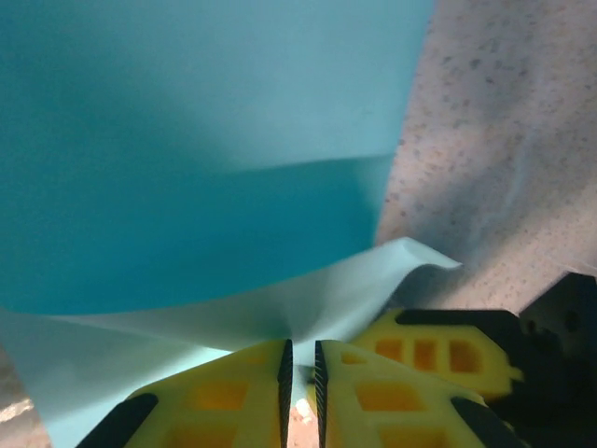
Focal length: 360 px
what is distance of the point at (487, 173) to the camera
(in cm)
14.6 centimetres.
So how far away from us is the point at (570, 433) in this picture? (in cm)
9.4 centimetres.
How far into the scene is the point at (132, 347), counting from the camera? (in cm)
8.3 centimetres.
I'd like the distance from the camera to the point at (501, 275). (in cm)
20.9 centimetres.
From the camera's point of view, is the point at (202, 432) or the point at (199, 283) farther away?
The point at (199, 283).
